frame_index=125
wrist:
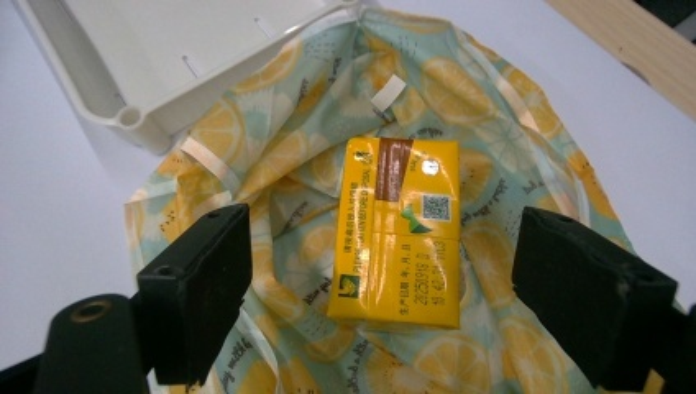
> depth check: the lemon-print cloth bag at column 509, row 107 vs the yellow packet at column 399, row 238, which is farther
the lemon-print cloth bag
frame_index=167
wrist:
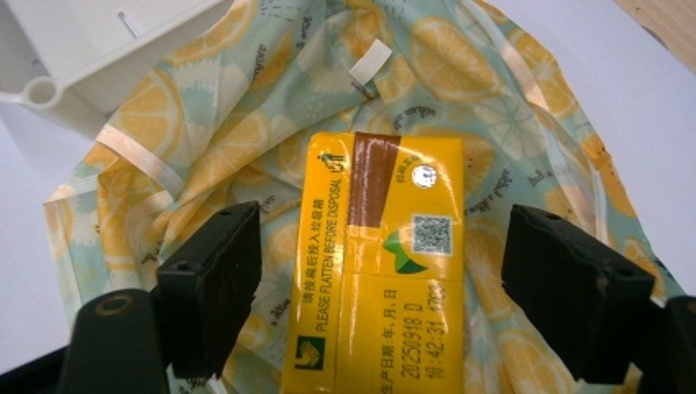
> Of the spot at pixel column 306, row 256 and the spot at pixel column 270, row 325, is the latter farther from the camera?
yes
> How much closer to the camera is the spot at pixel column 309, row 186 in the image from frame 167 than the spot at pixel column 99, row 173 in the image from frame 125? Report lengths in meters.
0.153 m
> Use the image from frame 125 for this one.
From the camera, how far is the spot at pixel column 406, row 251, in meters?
around 0.113 m
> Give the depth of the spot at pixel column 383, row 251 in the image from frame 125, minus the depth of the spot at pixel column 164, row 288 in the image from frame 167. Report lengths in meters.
0.049 m
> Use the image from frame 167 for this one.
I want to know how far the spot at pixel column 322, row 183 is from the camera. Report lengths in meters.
around 0.088 m
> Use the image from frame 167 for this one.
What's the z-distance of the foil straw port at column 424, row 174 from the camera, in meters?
around 0.089 m
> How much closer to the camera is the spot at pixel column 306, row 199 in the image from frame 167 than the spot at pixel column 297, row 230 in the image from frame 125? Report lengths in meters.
0.136 m
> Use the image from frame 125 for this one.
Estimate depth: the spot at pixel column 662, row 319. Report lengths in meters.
around 0.064 m
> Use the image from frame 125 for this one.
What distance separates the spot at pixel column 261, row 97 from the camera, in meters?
around 0.180 m
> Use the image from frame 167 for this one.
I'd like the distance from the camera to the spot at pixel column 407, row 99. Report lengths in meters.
around 0.173 m
